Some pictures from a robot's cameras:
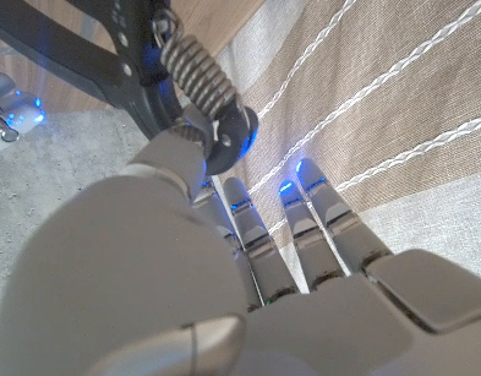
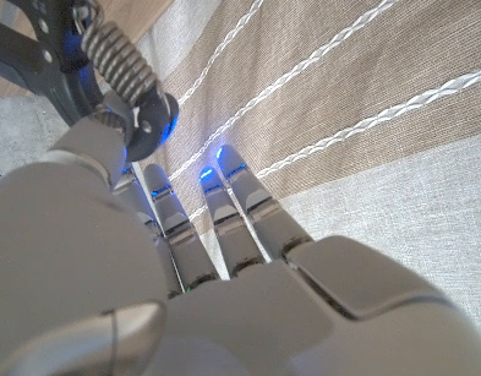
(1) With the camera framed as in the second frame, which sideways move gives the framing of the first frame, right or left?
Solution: left
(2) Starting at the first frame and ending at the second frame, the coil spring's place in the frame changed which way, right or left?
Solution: left
